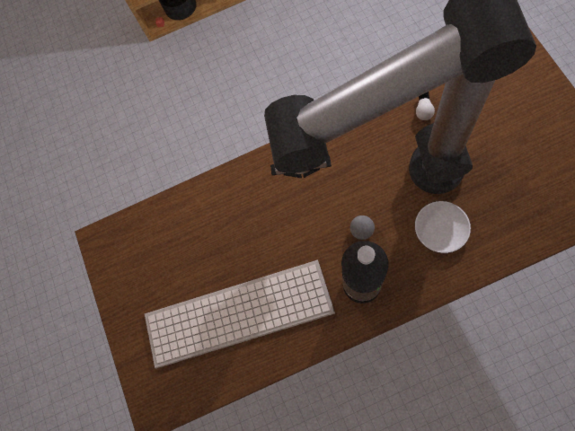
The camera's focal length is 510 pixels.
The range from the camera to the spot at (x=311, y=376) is 195.4 cm.
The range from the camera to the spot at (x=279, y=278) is 118.6 cm.
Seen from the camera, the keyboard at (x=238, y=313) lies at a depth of 117.3 cm.
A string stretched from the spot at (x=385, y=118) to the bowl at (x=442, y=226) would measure 31.5 cm.
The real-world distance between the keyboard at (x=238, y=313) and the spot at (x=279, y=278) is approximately 12.5 cm.
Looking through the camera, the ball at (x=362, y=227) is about 116.1 cm away.
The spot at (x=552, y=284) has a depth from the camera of 195.5 cm.
